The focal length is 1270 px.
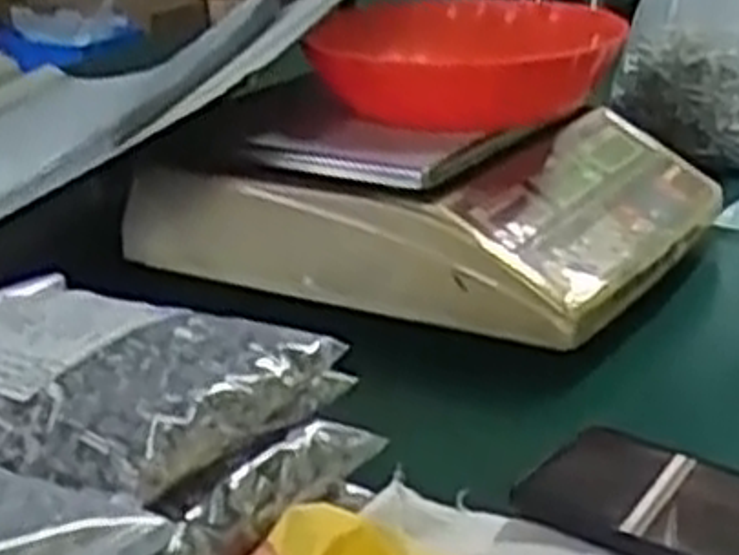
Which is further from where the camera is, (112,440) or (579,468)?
(579,468)

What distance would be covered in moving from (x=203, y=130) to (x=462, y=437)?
0.243 m

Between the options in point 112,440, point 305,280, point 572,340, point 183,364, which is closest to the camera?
point 112,440

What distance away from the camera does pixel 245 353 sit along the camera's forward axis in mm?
518

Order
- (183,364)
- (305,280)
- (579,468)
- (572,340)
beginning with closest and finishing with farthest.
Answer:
(183,364)
(579,468)
(572,340)
(305,280)

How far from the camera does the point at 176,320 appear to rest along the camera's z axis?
0.540 m

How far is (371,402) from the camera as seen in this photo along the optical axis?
71.3 centimetres

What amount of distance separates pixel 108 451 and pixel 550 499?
19.9 cm

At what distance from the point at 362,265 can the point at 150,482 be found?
306mm

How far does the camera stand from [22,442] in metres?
0.468

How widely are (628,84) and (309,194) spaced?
407mm

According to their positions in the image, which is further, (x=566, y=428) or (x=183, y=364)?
(x=566, y=428)

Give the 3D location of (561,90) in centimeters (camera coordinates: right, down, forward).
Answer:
(12.0, -11.7, 78.9)

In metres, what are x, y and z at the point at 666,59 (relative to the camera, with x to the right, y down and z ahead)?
(0.246, -0.180, 1.032)

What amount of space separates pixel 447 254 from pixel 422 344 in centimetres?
6.8

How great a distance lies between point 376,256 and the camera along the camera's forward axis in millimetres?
733

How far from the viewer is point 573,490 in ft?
1.832

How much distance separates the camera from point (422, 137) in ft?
2.514

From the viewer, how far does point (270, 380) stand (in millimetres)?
513

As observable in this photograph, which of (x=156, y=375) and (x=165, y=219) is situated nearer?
(x=156, y=375)

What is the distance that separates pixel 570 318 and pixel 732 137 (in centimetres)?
42.2

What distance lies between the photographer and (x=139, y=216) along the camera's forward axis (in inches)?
32.34

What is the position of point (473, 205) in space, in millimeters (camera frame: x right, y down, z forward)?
(60, -42, 731)
